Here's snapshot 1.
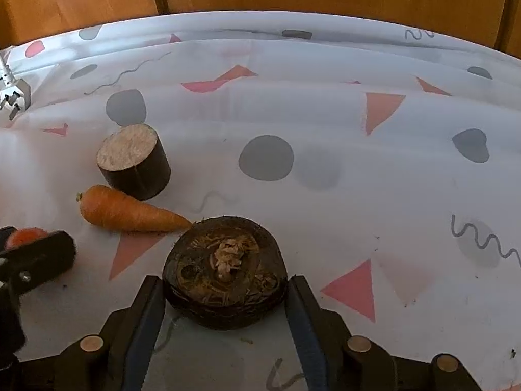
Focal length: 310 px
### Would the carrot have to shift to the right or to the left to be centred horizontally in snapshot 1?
right

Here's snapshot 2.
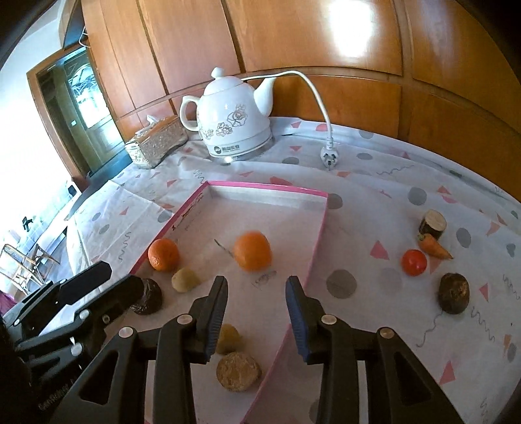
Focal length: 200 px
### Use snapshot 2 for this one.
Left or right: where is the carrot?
right

